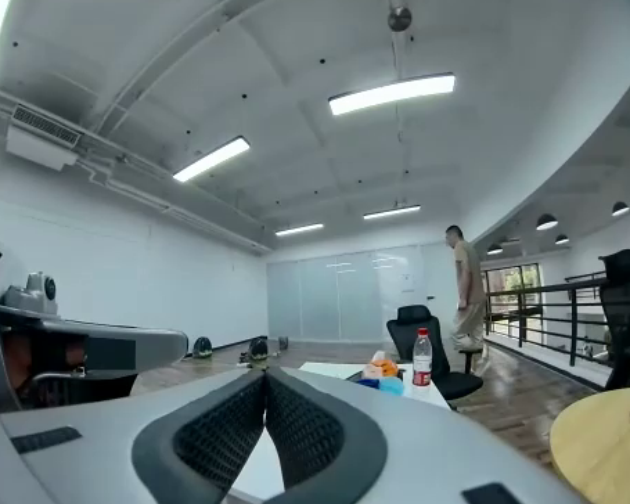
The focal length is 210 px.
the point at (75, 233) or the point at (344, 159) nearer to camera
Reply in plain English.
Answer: Comparing the point at (75, 233) and the point at (344, 159), the smaller distance from the camera belongs to the point at (75, 233).
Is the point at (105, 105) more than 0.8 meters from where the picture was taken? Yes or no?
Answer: Yes
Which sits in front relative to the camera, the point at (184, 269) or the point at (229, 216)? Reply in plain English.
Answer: Of the point at (229, 216) and the point at (184, 269), the one nearer the lens is the point at (184, 269).
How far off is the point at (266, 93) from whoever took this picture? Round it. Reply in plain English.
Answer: From where the picture was taken, the point at (266, 93) is about 2.4 meters away.
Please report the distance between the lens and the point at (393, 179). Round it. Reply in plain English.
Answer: The range from the camera to the point at (393, 179) is 4.8 meters.
